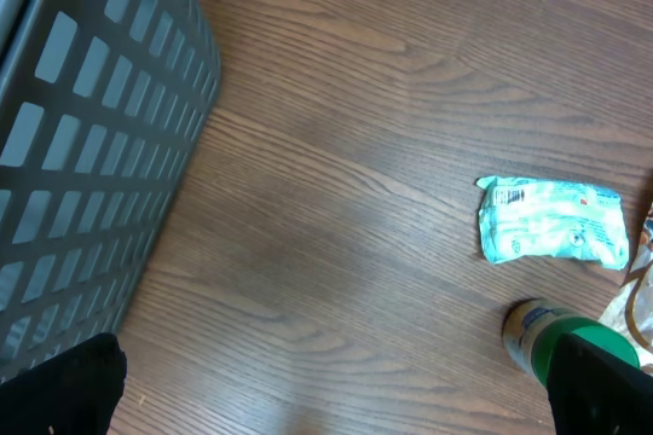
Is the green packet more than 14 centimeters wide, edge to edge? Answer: No
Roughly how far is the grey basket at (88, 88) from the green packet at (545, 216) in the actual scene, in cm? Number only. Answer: 34.7
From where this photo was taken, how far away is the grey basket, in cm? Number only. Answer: 17.6
